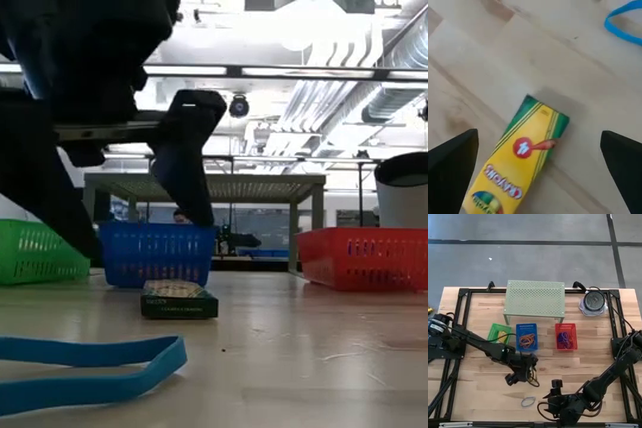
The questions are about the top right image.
Query: Does the end effector need a leftward or rightward shift to align with the yellow-and-green crayon packet at pixel column 517, row 156?
Result: left
Query: How much does the wrist need to advance for the fingertips to be even with the yellow-and-green crayon packet at pixel column 517, row 156?
Result: 2.0 cm
Query: The yellow-and-green crayon packet at pixel column 517, row 156: does the gripper go up or down in its camera picture to point straight at it?
Result: down
